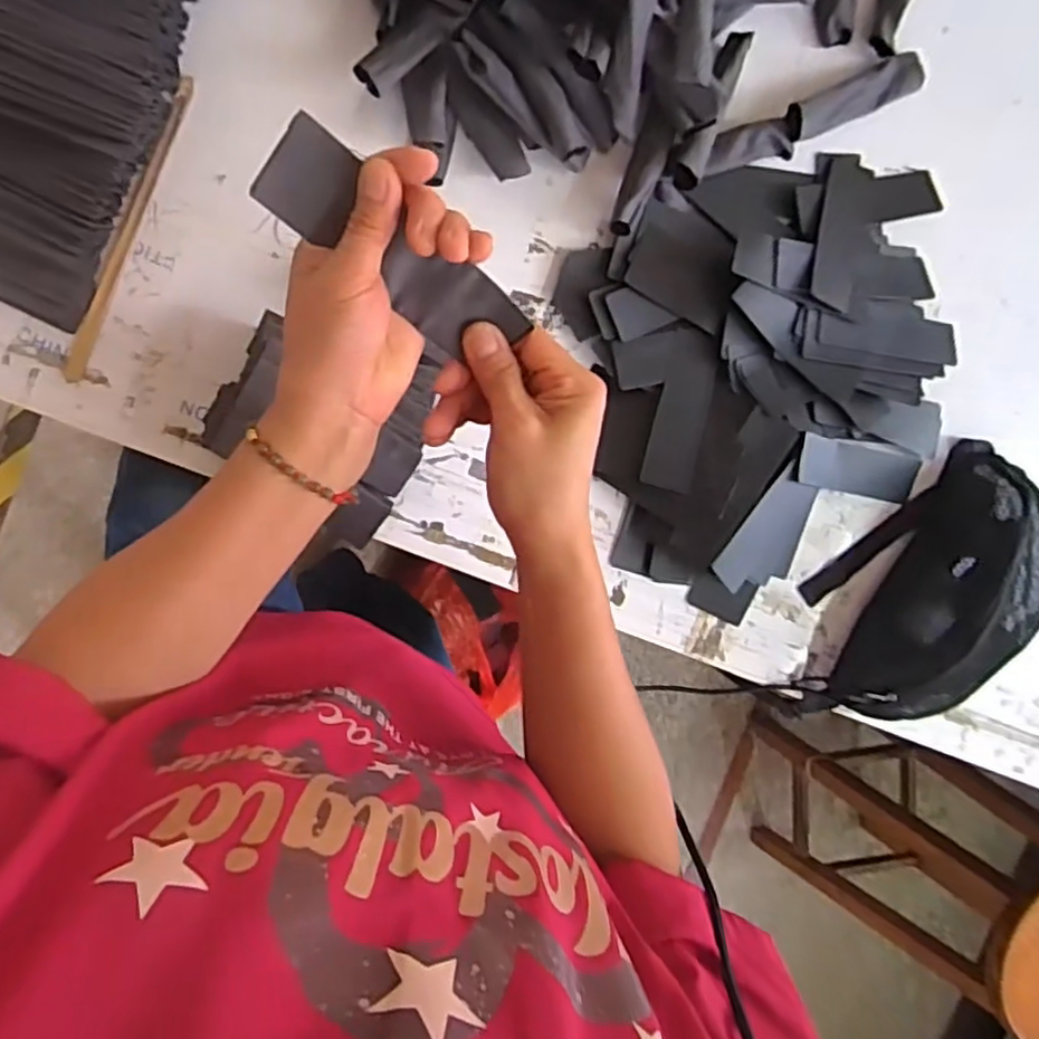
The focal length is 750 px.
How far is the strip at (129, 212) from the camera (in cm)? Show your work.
Edge pixels: (185, 77), (68, 382)
Actual size ≈ 27.7 cm
Size in the image = √((185 - 68)² + (382 - 77)²) = 327 px
Depth = focal length × actual size / size in the image = 750 × 27.7 / 327 = 63.5 cm
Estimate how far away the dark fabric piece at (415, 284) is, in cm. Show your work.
Edge pixels: (284, 131), (518, 342)
Actual size ≈ 15.6 cm
Size in the image = √((518 - 284)² + (342 - 131)²) = 315 px
Depth = focal length × actual size / size in the image = 750 × 15.6 / 315 = 37.1 cm
